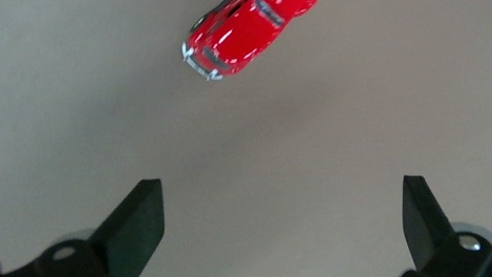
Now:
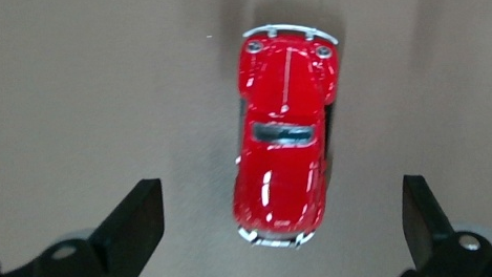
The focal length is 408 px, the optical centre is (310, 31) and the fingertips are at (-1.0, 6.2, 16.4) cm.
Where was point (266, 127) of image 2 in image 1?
[262, 3]
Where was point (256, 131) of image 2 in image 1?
[256, 1]
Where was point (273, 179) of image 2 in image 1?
[238, 31]
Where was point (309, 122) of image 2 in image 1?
[287, 15]
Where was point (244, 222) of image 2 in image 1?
[192, 40]
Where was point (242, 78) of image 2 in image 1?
out of view
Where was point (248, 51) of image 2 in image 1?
out of view
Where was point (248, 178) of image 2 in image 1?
[223, 20]
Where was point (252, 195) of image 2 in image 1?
[218, 31]
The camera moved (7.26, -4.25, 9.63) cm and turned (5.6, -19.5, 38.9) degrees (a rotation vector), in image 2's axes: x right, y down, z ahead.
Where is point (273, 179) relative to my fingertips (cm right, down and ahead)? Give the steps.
Match in image 1: (238, 31)
Lens distortion: small
Without the rotation = (238, 31) rotated by (-5.6, 19.5, -38.9) degrees = (397, 68)
Parallax in x = 397 - 273 = 124 px
Pixels from centre = 397 - 310 = 87 px
Depth = (focal length · move right - pixels from centre · move ahead) / parallax = (408 · 7.26 - 87 · 9.63) / 124 = (2962.08 - 837.81) / 124 = 2124.27 / 124 = 17.1 cm
Right of the camera = (x - centre x) · depth / focal length = (273 - 310) · 17.1 / 408 = -1.6 cm
Down from the camera = (y - centre y) · depth / focal length = (179 - 31) · 17.1 / 408 = 6.2 cm
From the fingertips = (right, down, depth) - fingertips = (-1.6, 6.2, 17.1) - (-1.0, 6.2, 16.4) = (-0.6, 0.0, 0.7) cm
Is that point where the fingertips would close? maybe
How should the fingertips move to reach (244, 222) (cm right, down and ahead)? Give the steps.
Match in image 1: (192, 40)
Lens distortion: small
Without the rotation = (192, 40) rotated by (-5.6, 19.5, -38.9) degrees = (367, 102)
Parallax in x = 367 - 244 = 123 px
Pixels from centre = 367 - 310 = 57 px
Depth = (focal length · move right - pixels from centre · move ahead) / parallax = (408 · 7.26 - 57 · 9.63) / 123 = (2962.08 - 548.91) / 123 = 2413.17 / 123 = 19.6 cm
Right of the camera = (x - centre x) · depth / focal length = (244 - 310) · 19.6 / 408 = -3.2 cm
Down from the camera = (y - centre y) · depth / focal length = (222 - 31) · 19.6 / 408 = 9.2 cm
From the fingertips = (right, down, depth) - fingertips = (-3.2, 9.2, 19.6) - (-1.0, 6.2, 16.4) = (-2.2, 3.0, 3.2) cm
Is that point where the fingertips would close? no
